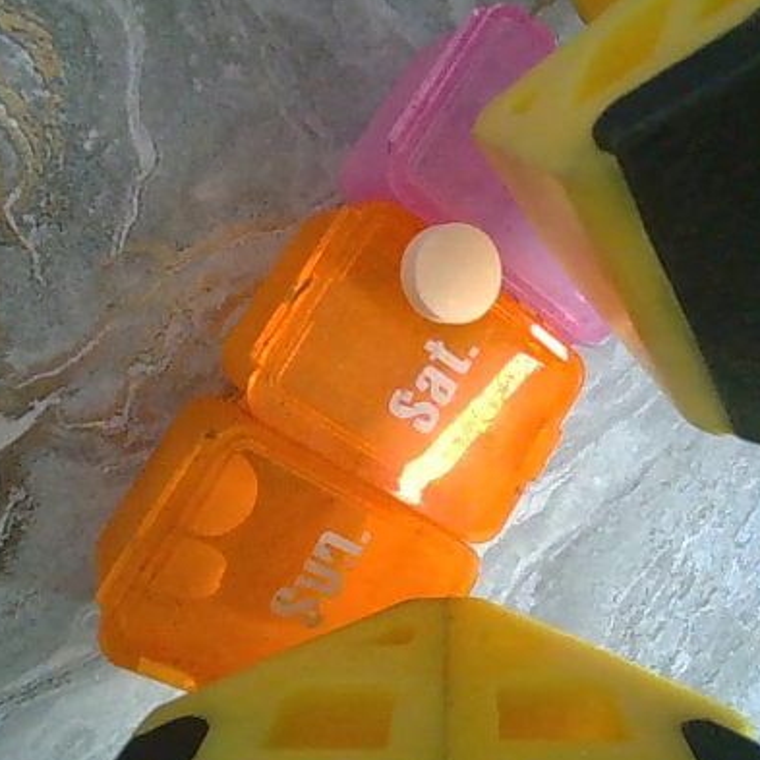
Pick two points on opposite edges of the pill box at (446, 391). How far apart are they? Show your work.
Real span: about 4.2 cm
Opposite edges: (269, 273), (547, 458)
Span in the image = sqrt((547 - 269)^2 + (458 - 273)^2) = 334 px
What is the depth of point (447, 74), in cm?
9.0
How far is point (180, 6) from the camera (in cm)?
9.4
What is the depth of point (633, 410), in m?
0.136
